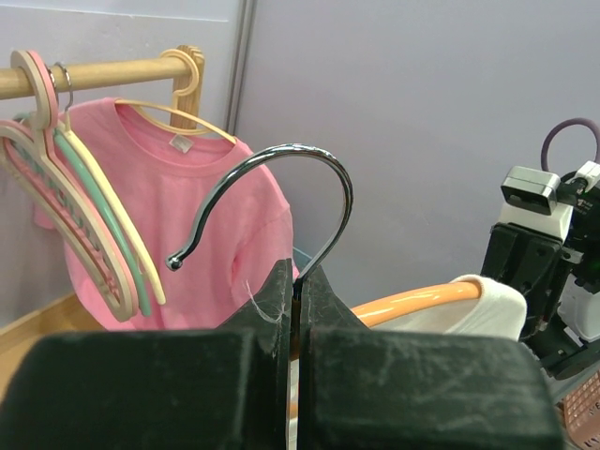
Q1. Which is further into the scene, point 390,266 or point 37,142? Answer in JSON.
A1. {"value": "point 390,266"}

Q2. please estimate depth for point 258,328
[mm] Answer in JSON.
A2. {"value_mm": 81}

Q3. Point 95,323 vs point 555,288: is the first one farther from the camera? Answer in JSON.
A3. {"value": true}

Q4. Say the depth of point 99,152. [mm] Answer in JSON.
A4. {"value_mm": 604}

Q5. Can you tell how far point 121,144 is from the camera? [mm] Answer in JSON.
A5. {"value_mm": 599}

